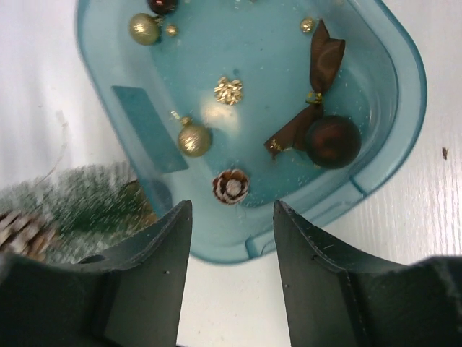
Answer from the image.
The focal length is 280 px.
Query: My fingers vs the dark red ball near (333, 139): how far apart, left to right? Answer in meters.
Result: 0.081 m to the right
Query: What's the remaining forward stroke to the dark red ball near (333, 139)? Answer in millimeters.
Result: 85 mm
